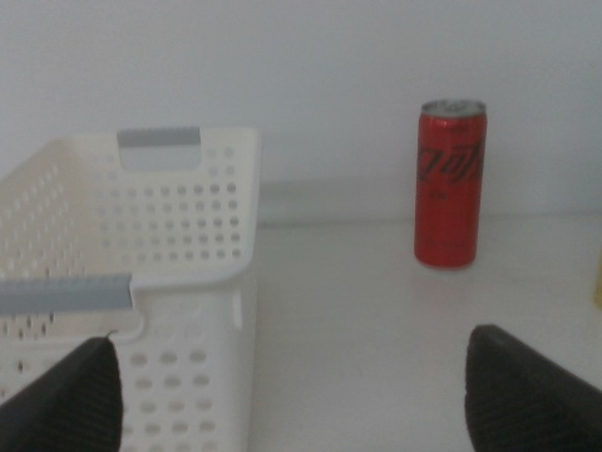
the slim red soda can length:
14.7 centimeters
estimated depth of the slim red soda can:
45.7 centimeters
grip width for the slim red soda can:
5.4 centimeters
